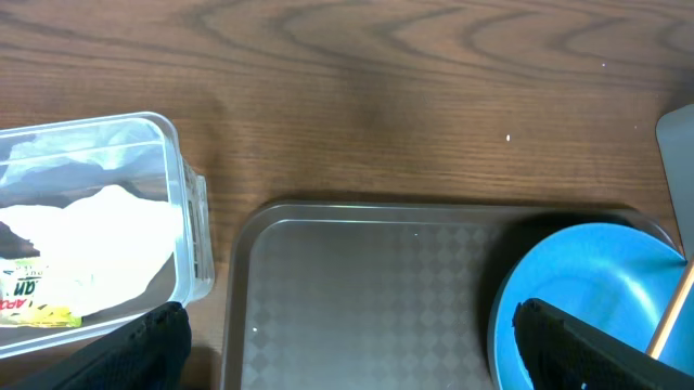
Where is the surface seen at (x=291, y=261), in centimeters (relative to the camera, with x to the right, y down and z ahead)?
(-5.1, 5.7, 30.5)

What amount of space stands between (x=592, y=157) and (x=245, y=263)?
0.36 m

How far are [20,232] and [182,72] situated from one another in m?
0.19

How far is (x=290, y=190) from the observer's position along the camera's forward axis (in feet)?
1.06

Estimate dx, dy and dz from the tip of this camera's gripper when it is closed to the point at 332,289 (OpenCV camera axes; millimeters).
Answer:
(-14, 48, 208)

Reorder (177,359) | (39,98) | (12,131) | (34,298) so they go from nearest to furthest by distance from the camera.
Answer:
(177,359) → (12,131) → (34,298) → (39,98)

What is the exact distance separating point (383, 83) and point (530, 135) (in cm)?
16.1

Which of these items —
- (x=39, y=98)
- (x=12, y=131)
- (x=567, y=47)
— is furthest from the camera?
(x=567, y=47)

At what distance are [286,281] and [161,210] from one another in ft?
0.40

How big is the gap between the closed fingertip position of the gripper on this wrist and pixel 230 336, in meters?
0.22

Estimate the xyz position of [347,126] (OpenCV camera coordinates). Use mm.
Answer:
(-2, -68, 346)

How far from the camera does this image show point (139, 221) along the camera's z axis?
0.29 meters

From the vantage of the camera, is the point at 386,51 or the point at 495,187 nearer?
the point at 495,187

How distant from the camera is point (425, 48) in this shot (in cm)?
37.7

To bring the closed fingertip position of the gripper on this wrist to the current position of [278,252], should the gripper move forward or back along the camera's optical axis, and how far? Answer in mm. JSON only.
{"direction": "forward", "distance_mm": 211}

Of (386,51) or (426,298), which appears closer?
(426,298)

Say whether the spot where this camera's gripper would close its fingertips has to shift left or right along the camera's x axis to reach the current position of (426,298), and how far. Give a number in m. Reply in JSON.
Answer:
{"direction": "right", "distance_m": 0.068}

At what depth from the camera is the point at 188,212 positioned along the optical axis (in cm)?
23.2

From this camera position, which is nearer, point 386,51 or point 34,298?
point 34,298

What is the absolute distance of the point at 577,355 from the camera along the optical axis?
2.69 inches

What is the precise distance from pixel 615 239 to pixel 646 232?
3.08 inches

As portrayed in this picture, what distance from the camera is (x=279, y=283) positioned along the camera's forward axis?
11.81 inches

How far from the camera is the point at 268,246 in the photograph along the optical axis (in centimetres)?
30.6

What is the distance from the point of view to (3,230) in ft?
0.93

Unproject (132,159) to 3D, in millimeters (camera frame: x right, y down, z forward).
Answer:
(-171, -28, 275)

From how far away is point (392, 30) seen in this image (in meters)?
0.38

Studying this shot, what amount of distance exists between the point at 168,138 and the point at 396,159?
199mm
